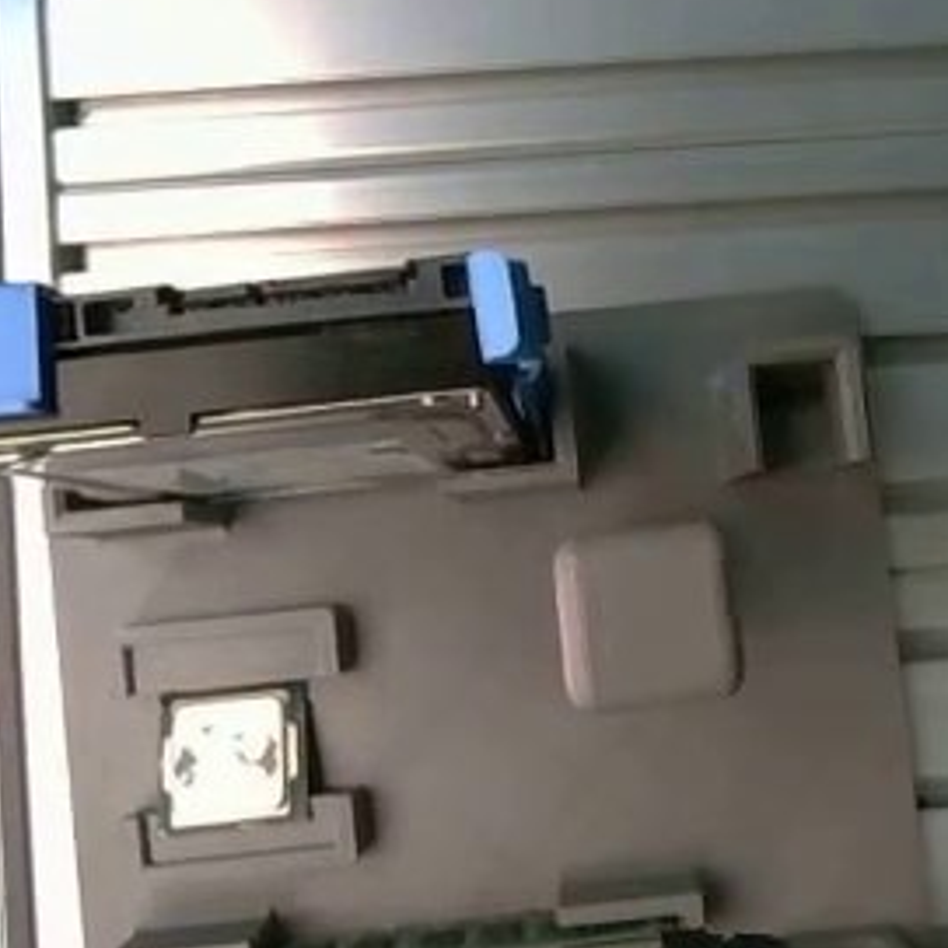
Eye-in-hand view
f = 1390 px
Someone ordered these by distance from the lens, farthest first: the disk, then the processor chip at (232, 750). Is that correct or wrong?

wrong

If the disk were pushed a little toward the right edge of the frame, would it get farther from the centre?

no

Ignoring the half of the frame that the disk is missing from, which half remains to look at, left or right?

left

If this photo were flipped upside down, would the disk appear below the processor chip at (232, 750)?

yes

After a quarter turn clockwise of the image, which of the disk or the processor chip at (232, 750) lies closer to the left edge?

the processor chip

